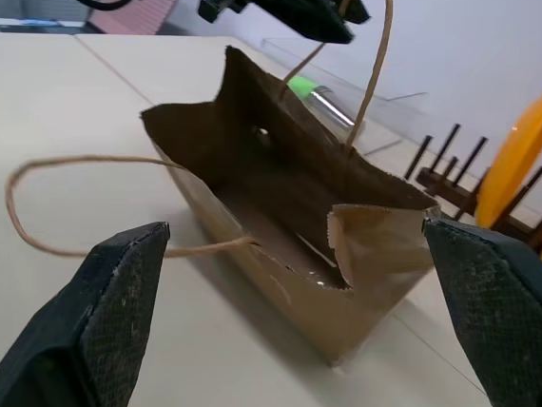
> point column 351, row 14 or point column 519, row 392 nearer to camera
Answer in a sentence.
Point column 519, row 392 is closer to the camera.
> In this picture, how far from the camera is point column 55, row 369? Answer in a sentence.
That's 6 cm.
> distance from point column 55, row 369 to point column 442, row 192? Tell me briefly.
54 cm or so.
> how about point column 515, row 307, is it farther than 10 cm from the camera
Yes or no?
No
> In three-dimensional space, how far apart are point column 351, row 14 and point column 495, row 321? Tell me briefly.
Estimated: 22 cm.
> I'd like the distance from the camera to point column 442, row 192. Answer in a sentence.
It's about 52 cm away.
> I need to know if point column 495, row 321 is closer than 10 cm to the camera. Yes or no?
Yes
